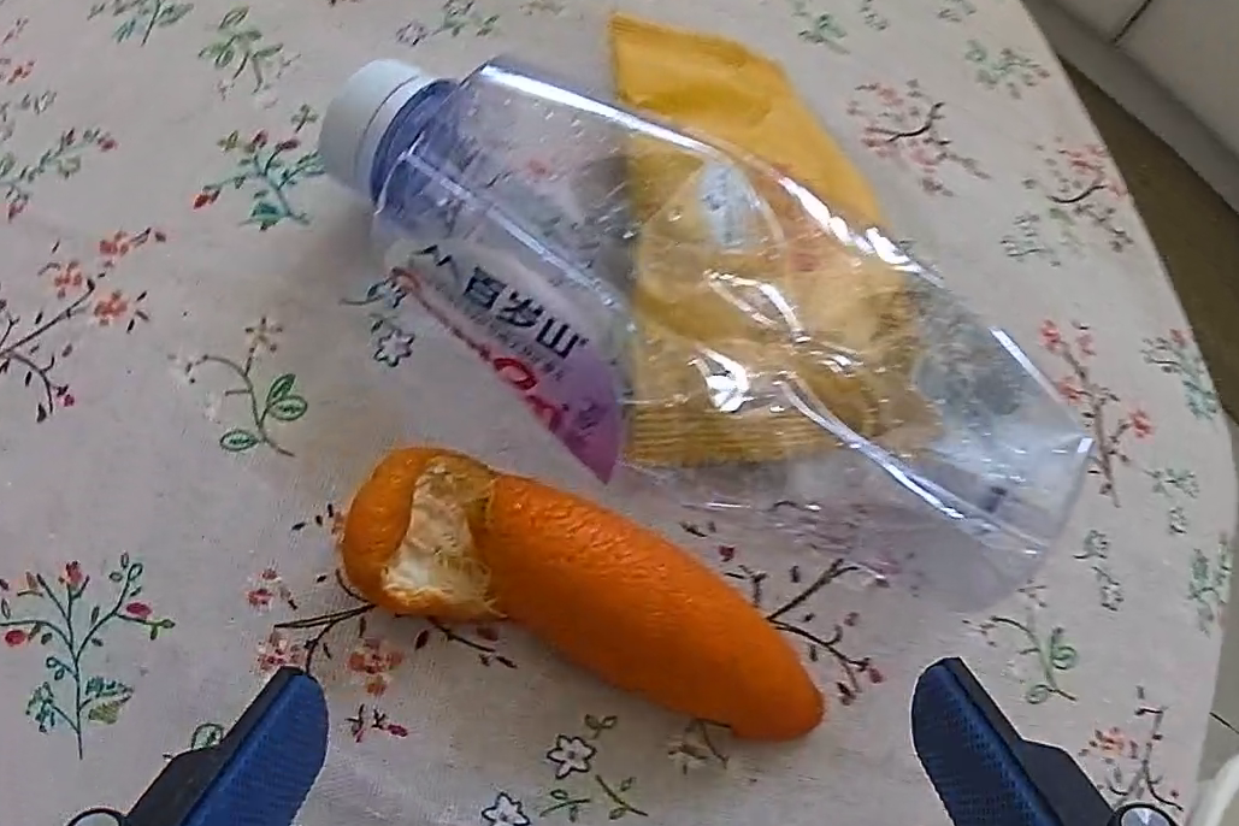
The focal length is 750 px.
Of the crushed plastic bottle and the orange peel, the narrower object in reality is the orange peel.
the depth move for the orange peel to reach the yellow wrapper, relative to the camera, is farther
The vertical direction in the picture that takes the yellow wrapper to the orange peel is down.
